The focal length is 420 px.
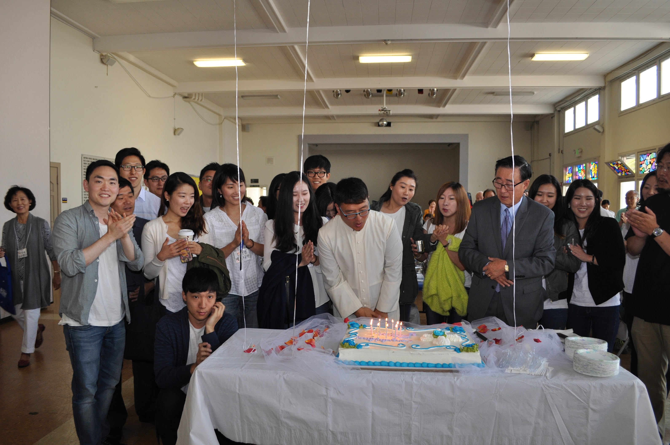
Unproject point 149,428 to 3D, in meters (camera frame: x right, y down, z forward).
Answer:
(-1.15, 1.28, 2.60)

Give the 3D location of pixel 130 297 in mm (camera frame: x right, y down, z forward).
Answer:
(-1298, 475, 2660)

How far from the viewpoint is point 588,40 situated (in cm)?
640

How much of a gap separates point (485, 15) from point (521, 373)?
5.64 m

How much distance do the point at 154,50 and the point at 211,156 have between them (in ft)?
16.1

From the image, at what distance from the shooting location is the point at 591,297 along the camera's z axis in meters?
2.52

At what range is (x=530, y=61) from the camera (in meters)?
7.77

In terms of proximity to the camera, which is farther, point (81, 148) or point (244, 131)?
point (244, 131)

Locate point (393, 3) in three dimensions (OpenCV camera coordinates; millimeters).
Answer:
(772, -2868, 5504)

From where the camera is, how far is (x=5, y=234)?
3.70 metres

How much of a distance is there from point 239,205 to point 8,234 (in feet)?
8.94

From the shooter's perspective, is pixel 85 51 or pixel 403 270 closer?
pixel 403 270

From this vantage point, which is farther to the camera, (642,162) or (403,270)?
(642,162)

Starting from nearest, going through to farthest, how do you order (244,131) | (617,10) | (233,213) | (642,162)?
(233,213) → (617,10) → (642,162) → (244,131)

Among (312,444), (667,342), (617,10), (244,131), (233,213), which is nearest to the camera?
(312,444)

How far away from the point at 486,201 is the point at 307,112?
9.72 metres

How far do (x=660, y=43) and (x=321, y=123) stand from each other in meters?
8.37

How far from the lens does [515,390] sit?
4.95 feet

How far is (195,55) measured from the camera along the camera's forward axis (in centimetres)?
747

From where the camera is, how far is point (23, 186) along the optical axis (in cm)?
341

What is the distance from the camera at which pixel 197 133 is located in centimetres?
1033

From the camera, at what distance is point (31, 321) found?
3.75 metres

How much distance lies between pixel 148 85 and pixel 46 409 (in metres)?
6.76
